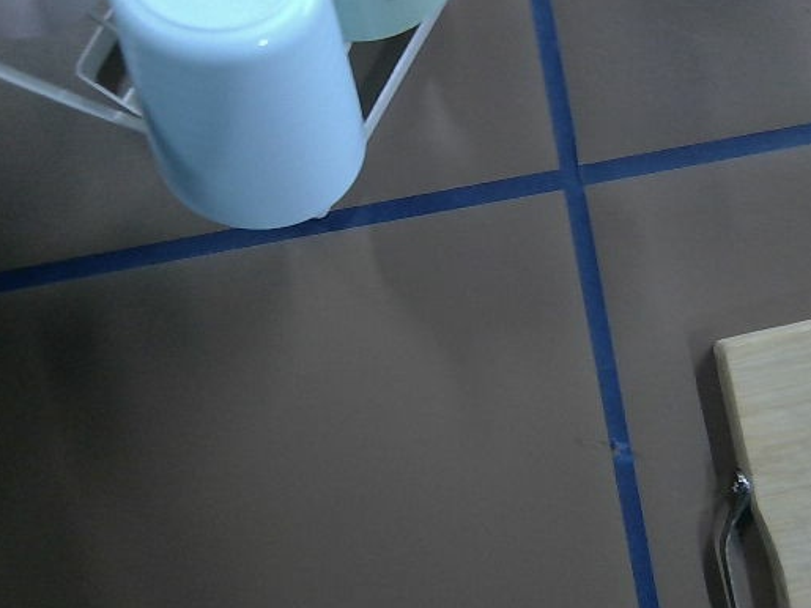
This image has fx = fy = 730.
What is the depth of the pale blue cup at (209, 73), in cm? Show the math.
Real span ≈ 6.1 cm
Endpoints: (137, 92), (342, 39)
Span in the image = √((342 - 137)² + (92 - 39)²) = 212 px
Distance from the camera = focal length · real span / span in the image = 730 · 6.1 / 212 = 21.0 cm
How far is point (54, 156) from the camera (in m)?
0.357
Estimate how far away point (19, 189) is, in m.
0.358
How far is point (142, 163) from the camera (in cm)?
35.7
